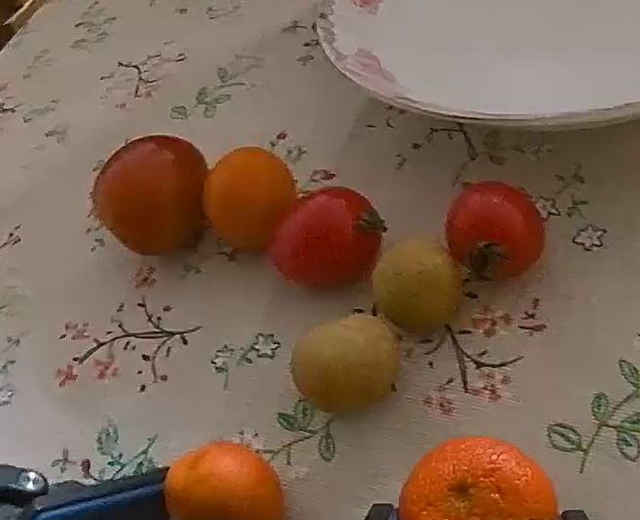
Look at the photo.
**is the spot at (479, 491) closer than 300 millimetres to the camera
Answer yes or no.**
Yes.

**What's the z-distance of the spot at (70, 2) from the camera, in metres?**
0.437 metres.

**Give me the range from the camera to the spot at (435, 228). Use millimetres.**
229 millimetres.

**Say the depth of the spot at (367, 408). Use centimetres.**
20.1 centimetres.

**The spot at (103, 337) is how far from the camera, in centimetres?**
25.5 centimetres.

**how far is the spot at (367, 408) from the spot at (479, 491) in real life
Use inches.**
3.1 inches.

